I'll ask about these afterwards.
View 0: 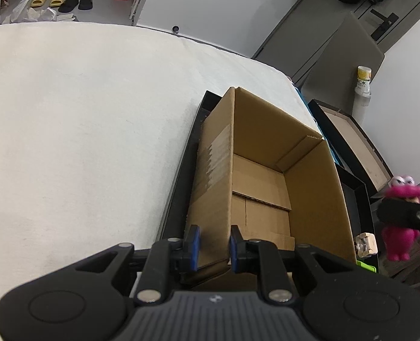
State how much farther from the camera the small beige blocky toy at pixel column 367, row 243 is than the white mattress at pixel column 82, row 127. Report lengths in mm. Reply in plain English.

Subtracting the depth of the white mattress at pixel column 82, row 127 from that of the small beige blocky toy at pixel column 367, row 243 gives 80 millimeters.

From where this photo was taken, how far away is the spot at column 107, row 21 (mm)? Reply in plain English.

The spot at column 107, row 21 has a depth from the camera of 1194 millimeters.

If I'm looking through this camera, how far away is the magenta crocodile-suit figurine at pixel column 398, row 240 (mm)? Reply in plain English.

The magenta crocodile-suit figurine at pixel column 398, row 240 lies at roughly 115 millimeters from the camera.

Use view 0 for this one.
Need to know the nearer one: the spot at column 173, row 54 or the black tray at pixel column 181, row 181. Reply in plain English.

The nearer to the camera, of the spot at column 173, row 54 and the black tray at pixel column 181, row 181, is the black tray at pixel column 181, row 181.

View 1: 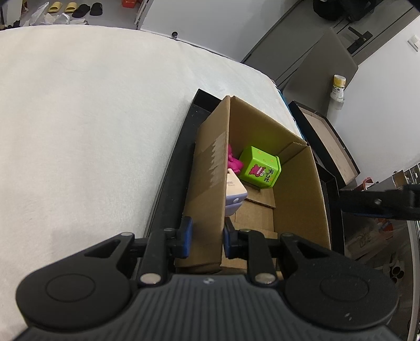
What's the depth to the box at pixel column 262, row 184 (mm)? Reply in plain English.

In this image, the depth of the box at pixel column 262, row 184 is roughly 285 millimeters.

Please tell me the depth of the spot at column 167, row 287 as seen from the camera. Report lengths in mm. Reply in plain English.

The spot at column 167, row 287 lies at roughly 53 millimeters from the camera.

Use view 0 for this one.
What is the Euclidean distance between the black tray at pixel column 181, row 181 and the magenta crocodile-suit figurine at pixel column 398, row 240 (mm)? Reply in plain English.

From the black tray at pixel column 181, row 181 to the magenta crocodile-suit figurine at pixel column 398, row 240 it is 224 millimeters.

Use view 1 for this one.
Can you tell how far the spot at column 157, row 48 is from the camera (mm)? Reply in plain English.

The camera depth at the spot at column 157, row 48 is 376 millimeters.

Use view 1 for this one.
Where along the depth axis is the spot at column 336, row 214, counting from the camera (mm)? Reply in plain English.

From the lens, the spot at column 336, row 214 is about 412 millimeters away.

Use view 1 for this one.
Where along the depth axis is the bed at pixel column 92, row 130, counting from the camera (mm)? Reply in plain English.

Seen from the camera, the bed at pixel column 92, row 130 lies at a depth of 223 millimeters.

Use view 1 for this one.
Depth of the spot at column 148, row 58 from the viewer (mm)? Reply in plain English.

The z-distance from the camera to the spot at column 148, row 58 is 346 millimeters.

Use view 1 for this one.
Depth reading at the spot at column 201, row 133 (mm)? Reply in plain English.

Measured from the camera, the spot at column 201, row 133 is 265 millimeters away.

